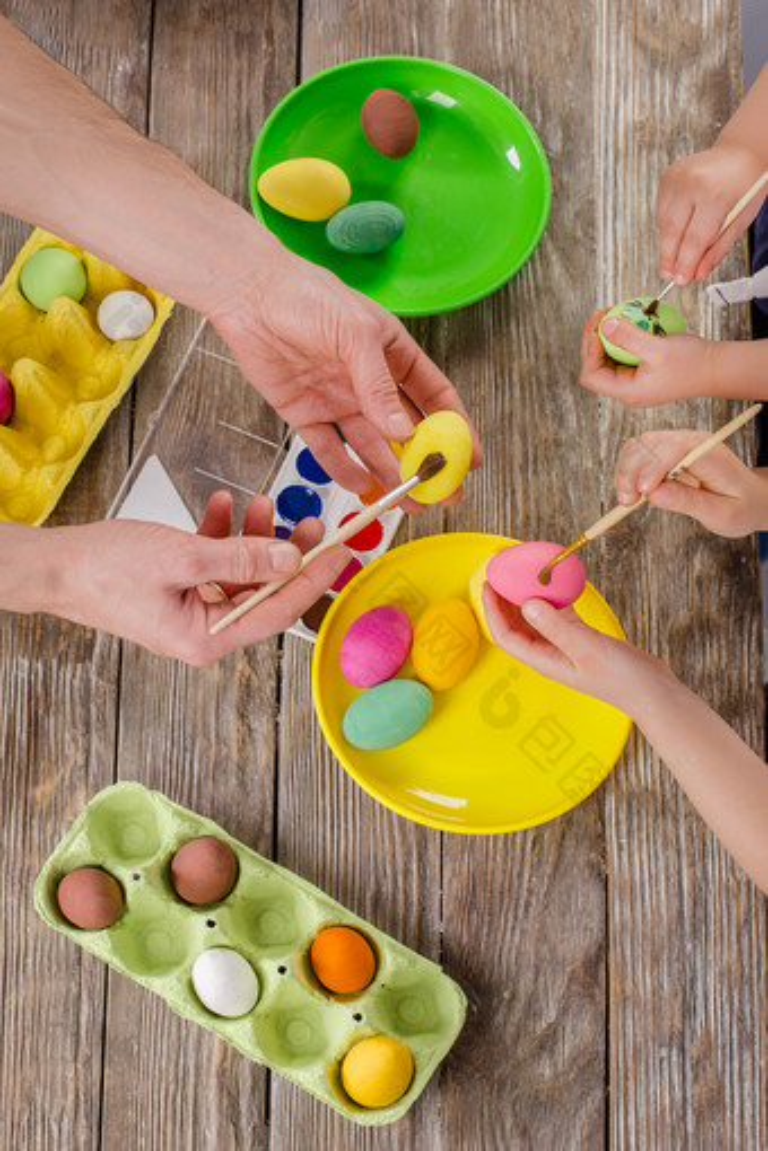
Teleop here, how wide is the yellow plastic plate @ (x=475, y=721) so I can set the jaws, in cm? Just the number.
18.9
How far away from the viewer does the green egg @ (x=387, y=714) sit, in cm? Just the number.
86.8
What's the end-to-end length of the pink egg @ (x=527, y=569), in cm? Just the number.
5.6
gripper aperture needed for the paintbrush @ (x=339, y=536), in cm? Just the number.
0.8
